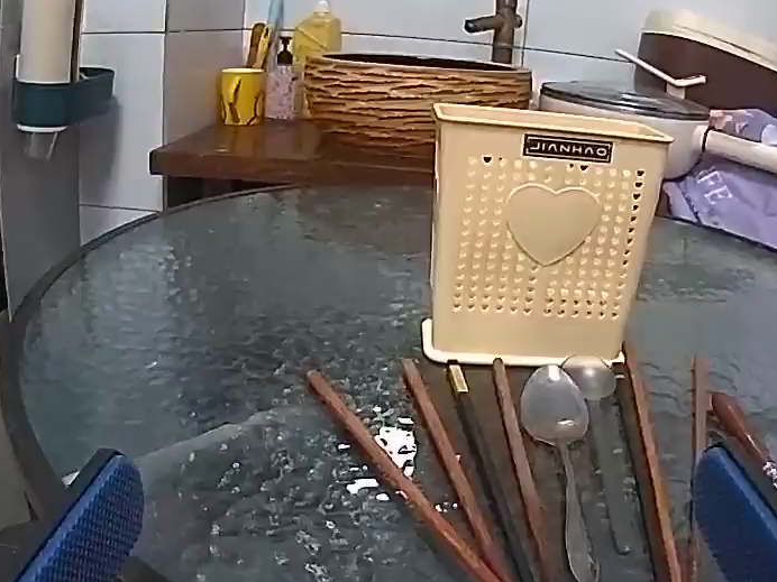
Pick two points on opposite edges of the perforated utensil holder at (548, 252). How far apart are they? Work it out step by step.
True size ≈ 13.3 cm
Opposite edges: (433, 232), (646, 243)
Apparent size = √((646 - 433)² + (243 - 232)²) = 213 px
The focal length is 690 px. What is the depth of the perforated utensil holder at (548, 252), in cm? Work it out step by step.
Distance from the camera = focal length · true size / apparent size = 690 · 13.3 / 213 = 43.1 cm
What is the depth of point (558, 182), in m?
0.398
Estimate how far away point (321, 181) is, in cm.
100.7
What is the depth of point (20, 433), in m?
0.313
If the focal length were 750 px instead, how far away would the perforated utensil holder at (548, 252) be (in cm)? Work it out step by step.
Distance from the camera = focal length · true size / apparent size = 750 · 13.3 / 213 = 46.8 cm
